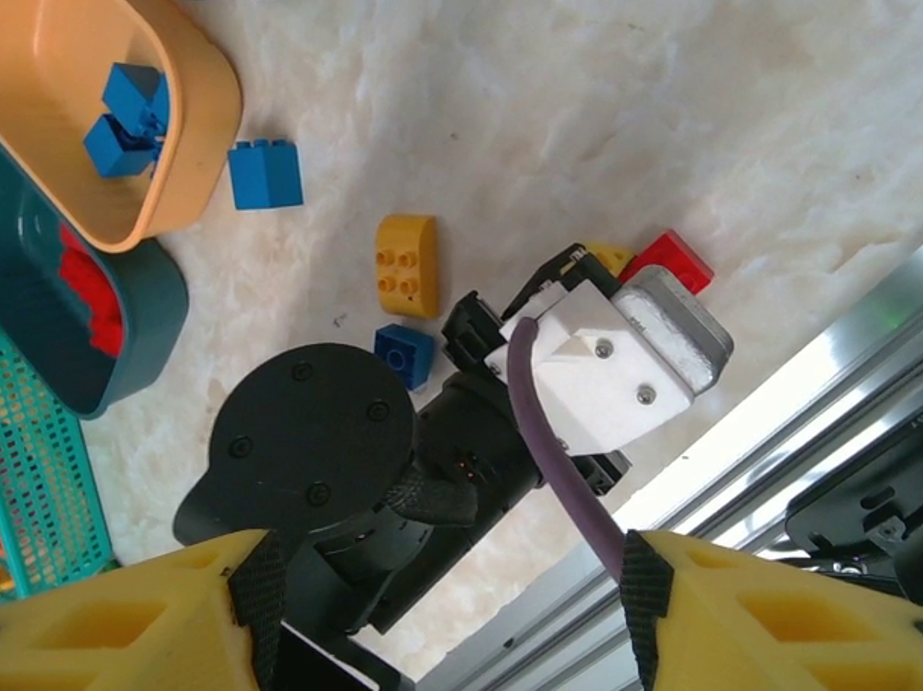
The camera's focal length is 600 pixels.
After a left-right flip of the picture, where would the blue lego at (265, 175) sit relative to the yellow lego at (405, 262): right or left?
right

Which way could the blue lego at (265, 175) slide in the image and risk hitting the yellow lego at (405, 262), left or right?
right

